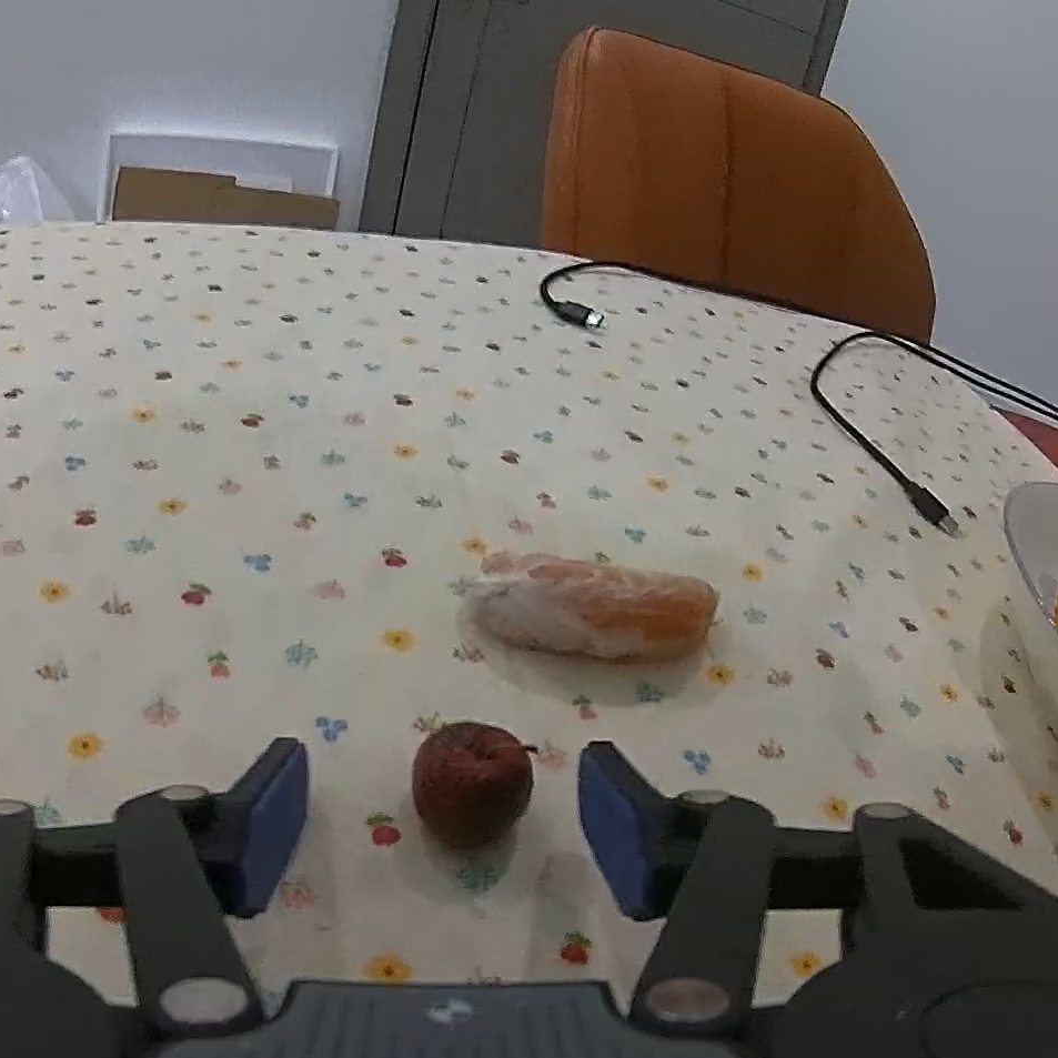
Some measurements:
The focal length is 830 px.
Q: In which horizontal direction must the white plate @ (1057, 531) be translated to be centred in the frame?
A: left
Q: Given that the red fruit @ (471, 772) won't move, must the white plate @ (1057, 531) go left or right to reach it?
A: left
Q: Is the red fruit @ (471, 772) too wide for fingers limited to a 48 millimetres opening? Yes or no?
A: No.
Q: Does the white plate @ (1057, 531) lie farther from the camera than the red fruit @ (471, 772), or closer to it?
A: farther
Q: The red fruit @ (471, 772) doesn't move. Which direction in the frame, up or down, does the white plate @ (1057, 531) have to travel to reach it?
A: down
